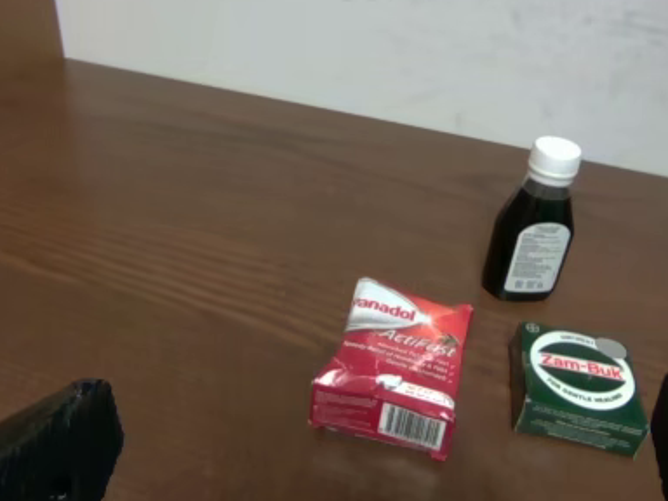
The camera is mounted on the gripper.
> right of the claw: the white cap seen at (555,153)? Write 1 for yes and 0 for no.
1
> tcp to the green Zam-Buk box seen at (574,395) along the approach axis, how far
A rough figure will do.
14 centimeters
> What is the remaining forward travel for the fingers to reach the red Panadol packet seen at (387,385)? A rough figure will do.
13 centimeters
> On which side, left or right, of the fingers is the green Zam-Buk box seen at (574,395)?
right
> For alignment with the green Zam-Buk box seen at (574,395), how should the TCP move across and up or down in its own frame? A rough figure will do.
right 10 centimeters, then down 14 centimeters
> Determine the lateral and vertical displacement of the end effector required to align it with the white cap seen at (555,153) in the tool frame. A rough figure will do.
right 11 centimeters, then down 5 centimeters
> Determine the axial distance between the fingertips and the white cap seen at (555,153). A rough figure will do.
24 centimeters
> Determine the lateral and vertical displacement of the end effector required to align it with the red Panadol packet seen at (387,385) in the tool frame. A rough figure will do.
right 1 centimeter / down 12 centimeters
